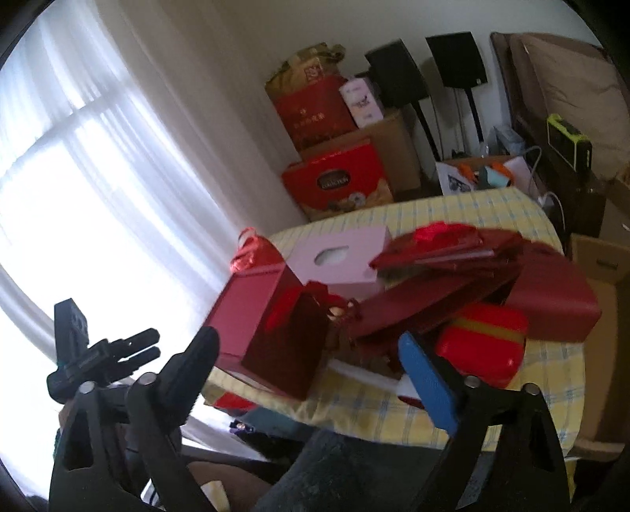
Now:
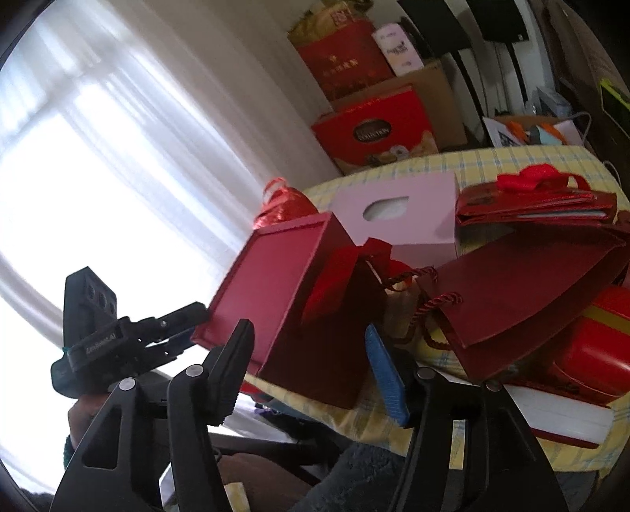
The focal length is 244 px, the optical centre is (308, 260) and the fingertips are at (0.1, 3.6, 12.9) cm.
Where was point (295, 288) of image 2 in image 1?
[259, 316]
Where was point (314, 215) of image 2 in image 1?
[274, 264]
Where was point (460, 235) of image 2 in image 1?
[386, 274]
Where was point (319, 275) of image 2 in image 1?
[275, 306]
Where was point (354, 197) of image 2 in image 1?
[309, 247]
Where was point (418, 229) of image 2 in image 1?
[353, 271]
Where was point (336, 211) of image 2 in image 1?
[293, 259]
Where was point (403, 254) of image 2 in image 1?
[341, 290]
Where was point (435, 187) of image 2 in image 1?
[369, 238]
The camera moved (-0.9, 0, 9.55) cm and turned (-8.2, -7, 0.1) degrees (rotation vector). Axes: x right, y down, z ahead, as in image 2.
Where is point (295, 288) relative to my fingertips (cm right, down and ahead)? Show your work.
In image 1: (259, 316)
Lens distortion: too large to triangulate
Depth ≈ 15.1 cm
Right of the camera = (x − centre x) × depth / focal length = (295 − 308) × 15.1 / 244 = -0.8 cm
Down from the camera = (y − centre y) × depth / focal length = (288 − 260) × 15.1 / 244 = 1.7 cm
From the fingertips = (right, down, depth) − fingertips = (-0.8, 1.7, 15.1) − (0.1, 3.6, 12.9) = (-0.9, -1.9, 2.2) cm
Would closing now pinch that exact spot? no
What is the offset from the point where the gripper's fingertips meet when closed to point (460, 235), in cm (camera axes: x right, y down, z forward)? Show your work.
In image 1: (386, 274)
Lens distortion: too large to triangulate
Depth ≈ 21.6 cm
Right of the camera ≈ 15.7 cm
Down from the camera ≈ -2.6 cm
From the fingertips = (right, down, depth) − fingertips = (15.7, -2.6, 21.6) − (0.1, 3.6, 12.9) = (15.6, -6.2, 8.7) cm
Would closing now pinch that exact spot? no
